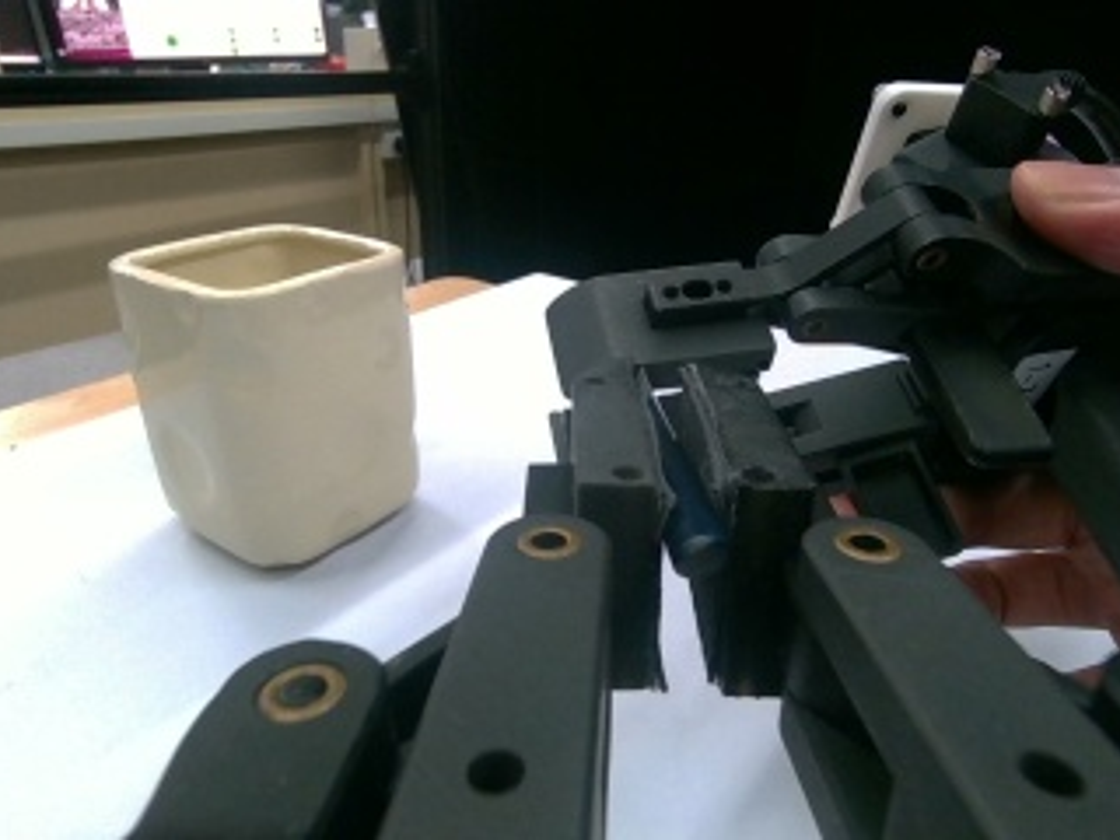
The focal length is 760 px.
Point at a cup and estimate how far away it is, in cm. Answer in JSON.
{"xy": [267, 390], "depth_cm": 24.5}
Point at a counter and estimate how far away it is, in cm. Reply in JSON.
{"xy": [1, 614], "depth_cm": 25.9}
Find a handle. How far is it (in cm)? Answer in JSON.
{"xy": [694, 526], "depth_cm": 8.5}
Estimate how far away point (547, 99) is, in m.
1.30
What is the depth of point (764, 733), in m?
0.22
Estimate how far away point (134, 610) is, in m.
0.26
